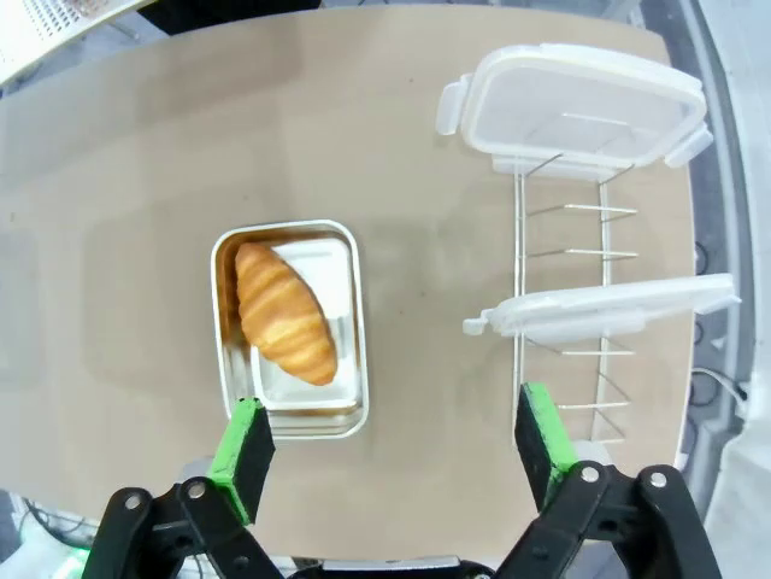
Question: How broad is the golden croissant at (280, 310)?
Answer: 7.0 centimeters

